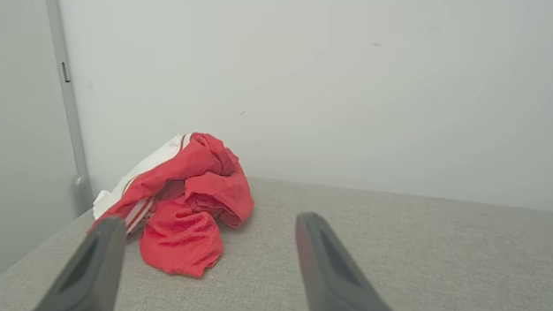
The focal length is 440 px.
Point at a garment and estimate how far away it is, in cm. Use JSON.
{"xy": [187, 195], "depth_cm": 40.1}
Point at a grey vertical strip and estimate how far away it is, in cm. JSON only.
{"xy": [81, 186], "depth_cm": 88.5}
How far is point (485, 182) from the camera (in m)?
0.672
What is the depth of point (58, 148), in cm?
80.8
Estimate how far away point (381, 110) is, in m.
0.675
